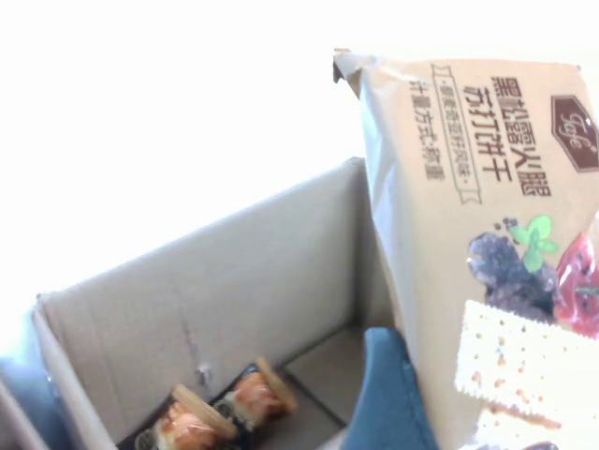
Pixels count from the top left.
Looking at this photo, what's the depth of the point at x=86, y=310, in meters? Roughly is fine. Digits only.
0.36
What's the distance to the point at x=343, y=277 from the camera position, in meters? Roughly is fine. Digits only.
0.52
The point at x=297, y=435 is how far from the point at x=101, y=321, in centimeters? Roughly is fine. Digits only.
18
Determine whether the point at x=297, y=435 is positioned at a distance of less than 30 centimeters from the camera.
No.
